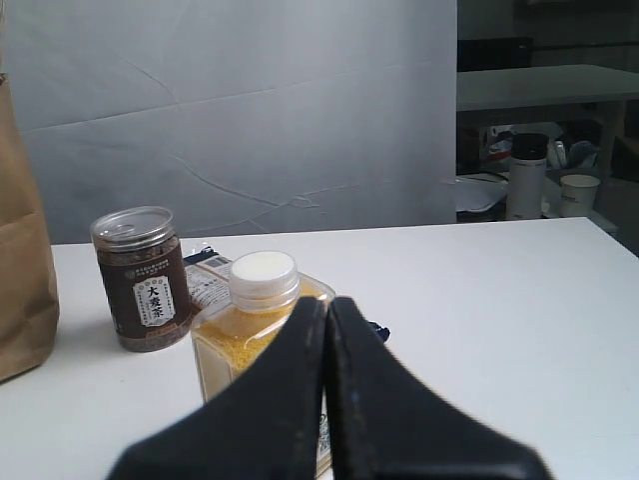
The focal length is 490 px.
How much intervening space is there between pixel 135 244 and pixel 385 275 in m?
0.285

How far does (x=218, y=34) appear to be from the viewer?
76.5 cm

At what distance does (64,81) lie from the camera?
0.776 meters

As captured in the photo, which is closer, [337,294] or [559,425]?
[559,425]

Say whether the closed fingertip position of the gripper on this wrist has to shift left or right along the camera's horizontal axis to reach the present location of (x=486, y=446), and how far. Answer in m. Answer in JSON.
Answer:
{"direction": "right", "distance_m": 0.018}

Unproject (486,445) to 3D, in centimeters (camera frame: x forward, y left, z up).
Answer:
(5.7, -1.9, -2.6)

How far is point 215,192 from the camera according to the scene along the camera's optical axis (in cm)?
86.8

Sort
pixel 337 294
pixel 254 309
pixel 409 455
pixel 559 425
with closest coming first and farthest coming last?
pixel 409 455
pixel 254 309
pixel 559 425
pixel 337 294

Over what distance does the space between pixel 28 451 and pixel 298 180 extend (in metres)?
0.580

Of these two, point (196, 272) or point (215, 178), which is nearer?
point (196, 272)

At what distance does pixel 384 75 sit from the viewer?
81.2cm

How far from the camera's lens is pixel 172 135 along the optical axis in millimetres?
824

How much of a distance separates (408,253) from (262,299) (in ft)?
1.244

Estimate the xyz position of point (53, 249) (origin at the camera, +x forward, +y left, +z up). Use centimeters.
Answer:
(69.6, 37.2, -4.0)

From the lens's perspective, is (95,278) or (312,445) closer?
(312,445)

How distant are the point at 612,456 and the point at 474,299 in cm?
20.4

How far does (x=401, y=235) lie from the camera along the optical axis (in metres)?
0.678

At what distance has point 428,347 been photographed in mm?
457

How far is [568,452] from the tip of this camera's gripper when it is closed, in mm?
311

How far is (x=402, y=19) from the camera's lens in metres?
0.782

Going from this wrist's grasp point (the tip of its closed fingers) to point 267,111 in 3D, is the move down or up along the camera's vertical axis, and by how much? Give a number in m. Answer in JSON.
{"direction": "up", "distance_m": 0.215}

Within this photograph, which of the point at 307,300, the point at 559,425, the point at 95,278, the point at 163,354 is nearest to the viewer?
the point at 307,300

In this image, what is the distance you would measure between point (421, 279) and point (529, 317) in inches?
4.80

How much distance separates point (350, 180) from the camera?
87.3 centimetres

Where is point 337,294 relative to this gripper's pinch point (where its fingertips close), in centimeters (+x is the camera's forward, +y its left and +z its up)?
(42.7, -2.0, -4.8)

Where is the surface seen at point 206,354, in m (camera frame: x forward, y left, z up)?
(0.284, 0.065, -0.077)

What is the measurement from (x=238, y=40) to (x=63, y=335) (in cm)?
49.6
